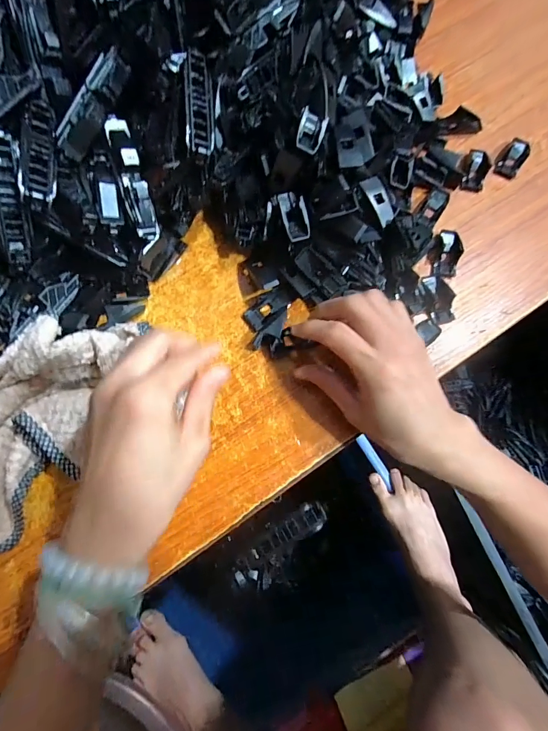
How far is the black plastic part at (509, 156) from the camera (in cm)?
33.8
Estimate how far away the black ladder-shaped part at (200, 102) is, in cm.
25.9
